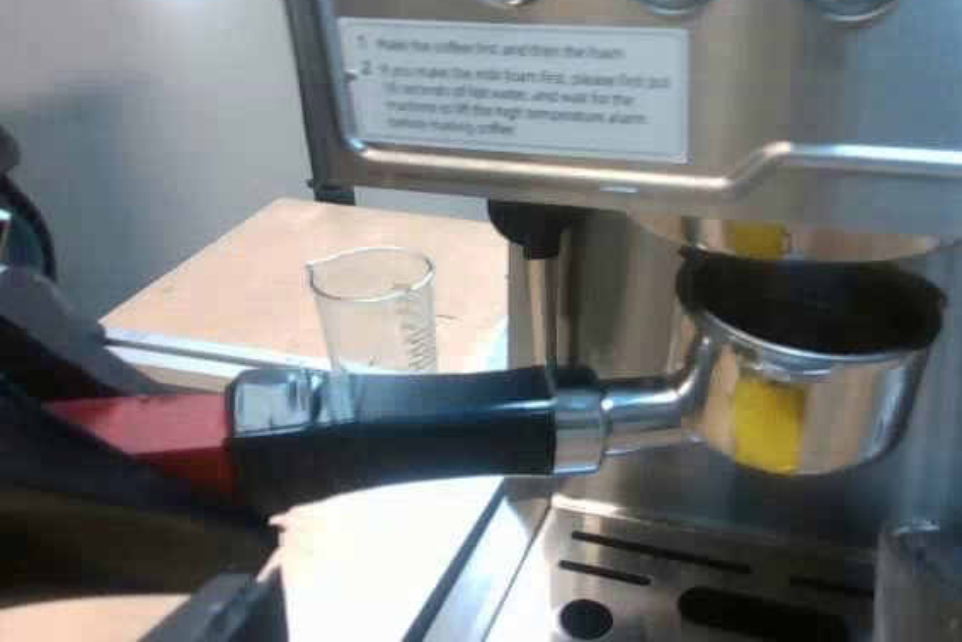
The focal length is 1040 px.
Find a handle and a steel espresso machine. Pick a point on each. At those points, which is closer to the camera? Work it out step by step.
Handle: at (315, 436), depth ≈ 22.5 cm
Steel espresso machine: at (785, 186), depth ≈ 19.8 cm
Depths: 19.8 < 22.5
Answer: steel espresso machine
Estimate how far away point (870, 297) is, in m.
0.248
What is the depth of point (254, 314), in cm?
65.6
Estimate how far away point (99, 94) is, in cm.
123.2
